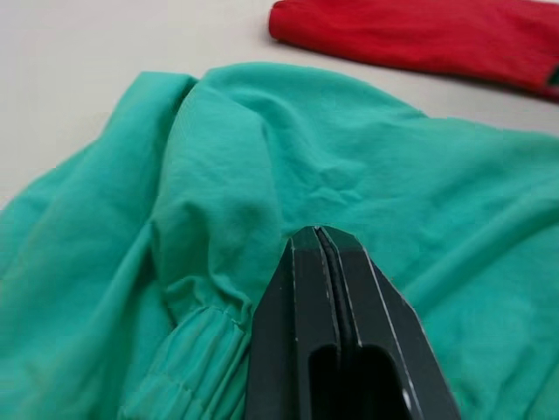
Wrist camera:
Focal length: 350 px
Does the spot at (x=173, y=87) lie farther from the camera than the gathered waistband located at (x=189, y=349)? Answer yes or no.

Yes

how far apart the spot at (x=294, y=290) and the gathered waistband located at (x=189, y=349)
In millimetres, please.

About 26 mm apart.

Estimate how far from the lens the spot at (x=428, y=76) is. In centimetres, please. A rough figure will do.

It's about 23 cm away.

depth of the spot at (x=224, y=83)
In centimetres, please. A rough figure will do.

It's 12 cm away.

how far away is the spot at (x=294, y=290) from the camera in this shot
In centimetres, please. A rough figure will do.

Maybe 6 cm.

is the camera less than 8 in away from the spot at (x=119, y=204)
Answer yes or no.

Yes

